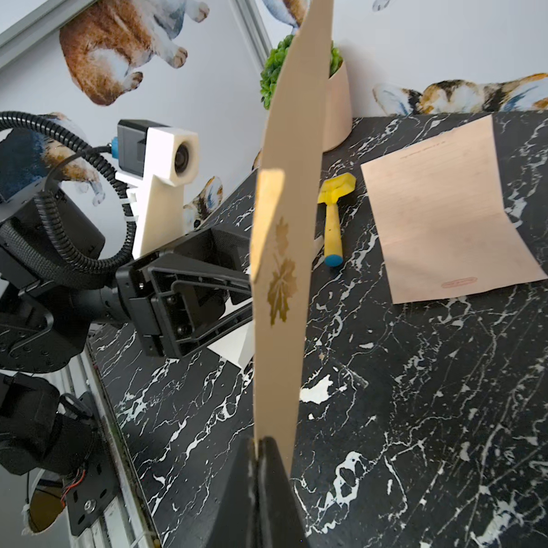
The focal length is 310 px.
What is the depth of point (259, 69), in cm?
74.6
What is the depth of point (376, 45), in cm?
55.6
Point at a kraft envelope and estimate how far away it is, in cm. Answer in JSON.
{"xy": [454, 248], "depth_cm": 36.7}
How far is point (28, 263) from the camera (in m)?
0.21
